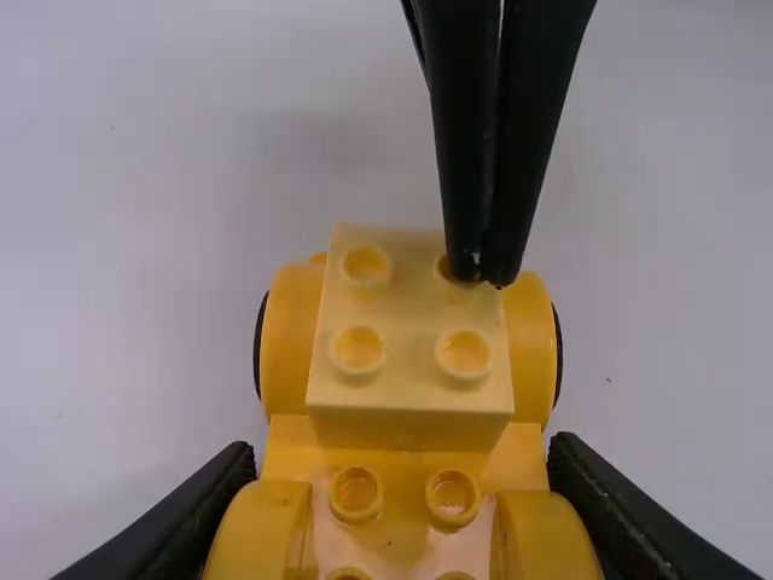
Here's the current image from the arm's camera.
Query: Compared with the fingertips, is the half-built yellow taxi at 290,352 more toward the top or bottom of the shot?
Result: top
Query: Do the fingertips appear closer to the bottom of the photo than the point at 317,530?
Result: no
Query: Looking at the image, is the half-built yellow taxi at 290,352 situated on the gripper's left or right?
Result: left
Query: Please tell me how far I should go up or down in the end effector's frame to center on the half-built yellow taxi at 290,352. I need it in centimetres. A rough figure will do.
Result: 3 up
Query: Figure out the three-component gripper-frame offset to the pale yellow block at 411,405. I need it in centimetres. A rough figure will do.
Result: 0 to the right, 3 up and 2 back
